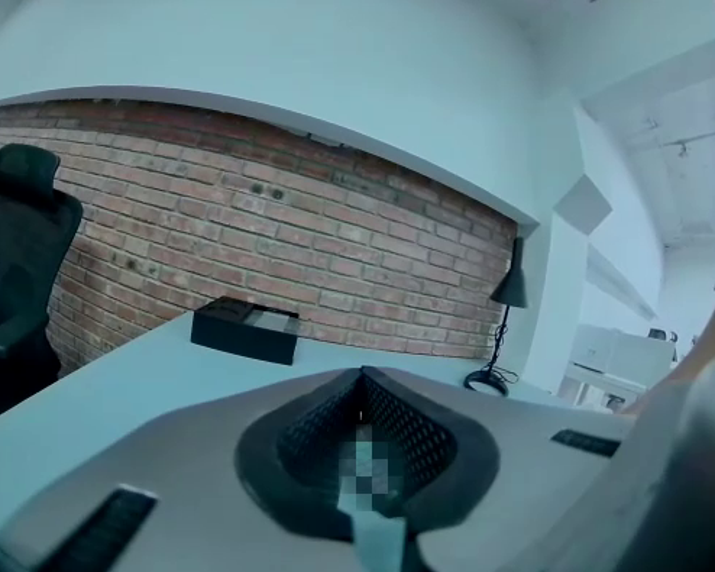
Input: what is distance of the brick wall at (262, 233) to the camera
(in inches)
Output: It's roughly 24.9 inches from the lens.
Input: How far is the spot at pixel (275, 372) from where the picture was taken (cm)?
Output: Depth: 44.9 centimeters.
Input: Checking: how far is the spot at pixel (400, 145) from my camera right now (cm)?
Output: The camera is 56.6 centimeters from the spot at pixel (400, 145).
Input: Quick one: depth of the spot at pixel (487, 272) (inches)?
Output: Roughly 33.6 inches from the viewpoint.
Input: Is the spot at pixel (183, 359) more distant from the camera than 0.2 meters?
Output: yes
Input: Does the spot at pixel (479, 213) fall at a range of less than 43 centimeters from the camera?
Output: no
